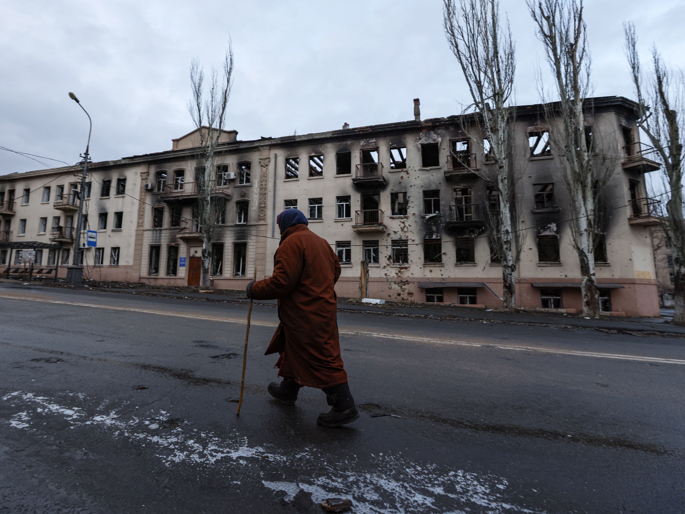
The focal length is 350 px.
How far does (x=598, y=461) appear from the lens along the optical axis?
2.24 metres

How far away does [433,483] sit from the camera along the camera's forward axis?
1.95 metres

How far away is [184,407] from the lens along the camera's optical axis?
2950mm

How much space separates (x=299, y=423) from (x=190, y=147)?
30.5 m

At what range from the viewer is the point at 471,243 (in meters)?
21.3

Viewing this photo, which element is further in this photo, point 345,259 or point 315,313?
point 345,259

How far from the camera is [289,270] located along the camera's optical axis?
281 cm

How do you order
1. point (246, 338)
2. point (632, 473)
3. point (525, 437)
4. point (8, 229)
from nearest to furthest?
point (632, 473) → point (525, 437) → point (246, 338) → point (8, 229)

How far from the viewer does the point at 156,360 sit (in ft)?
14.5

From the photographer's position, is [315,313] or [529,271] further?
[529,271]

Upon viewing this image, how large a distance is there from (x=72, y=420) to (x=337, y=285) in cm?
2052

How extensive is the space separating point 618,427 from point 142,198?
33.7 m

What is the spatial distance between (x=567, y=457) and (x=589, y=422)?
82cm

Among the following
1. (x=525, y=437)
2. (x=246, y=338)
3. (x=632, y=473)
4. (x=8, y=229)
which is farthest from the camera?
(x=8, y=229)

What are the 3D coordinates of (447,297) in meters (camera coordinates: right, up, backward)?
(6.55, -2.50, -21.30)

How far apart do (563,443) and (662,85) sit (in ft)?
67.3

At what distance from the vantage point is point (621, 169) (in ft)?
64.4

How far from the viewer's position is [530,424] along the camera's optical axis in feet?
9.18

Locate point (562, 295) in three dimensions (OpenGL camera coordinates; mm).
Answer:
(12514, -2182, -19420)

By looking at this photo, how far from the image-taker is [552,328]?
9.92 meters

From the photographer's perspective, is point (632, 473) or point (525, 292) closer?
point (632, 473)

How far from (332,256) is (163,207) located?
2975cm

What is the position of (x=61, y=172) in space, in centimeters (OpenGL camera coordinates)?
(-2728, 824, -3409)
